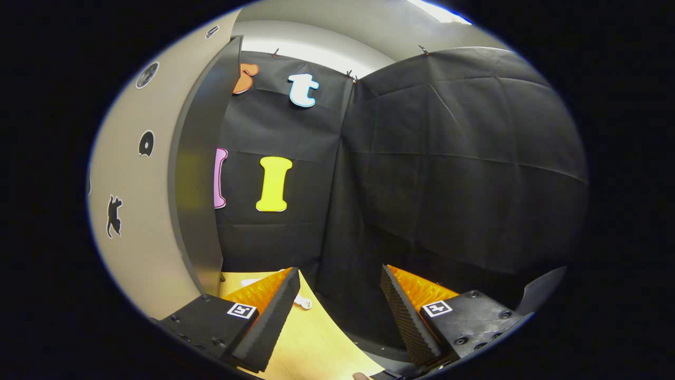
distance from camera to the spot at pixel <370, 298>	28.5 inches
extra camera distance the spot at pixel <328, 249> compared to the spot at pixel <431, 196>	18.9 inches
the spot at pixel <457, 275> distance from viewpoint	15.3 inches
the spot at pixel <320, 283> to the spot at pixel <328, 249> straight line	14.1 inches
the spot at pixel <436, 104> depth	18.3 inches
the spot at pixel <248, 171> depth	27.3 inches
